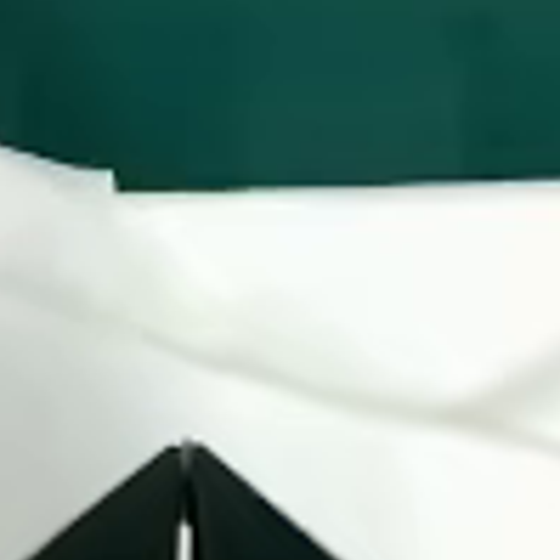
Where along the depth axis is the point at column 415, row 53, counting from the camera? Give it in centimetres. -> 35.3 cm
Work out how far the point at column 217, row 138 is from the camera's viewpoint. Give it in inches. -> 12.9 in
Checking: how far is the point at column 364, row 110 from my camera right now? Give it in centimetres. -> 34.2 cm
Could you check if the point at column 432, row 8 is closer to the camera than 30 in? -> yes
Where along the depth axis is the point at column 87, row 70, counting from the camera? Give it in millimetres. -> 324 mm
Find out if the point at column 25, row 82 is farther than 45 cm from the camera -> no
